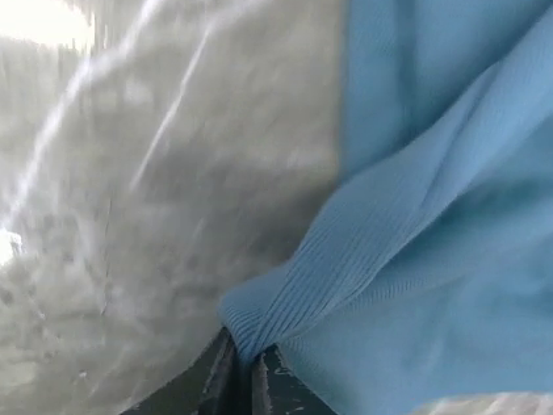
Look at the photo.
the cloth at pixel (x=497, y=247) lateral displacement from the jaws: 0.100m to the right
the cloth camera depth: 0.210m
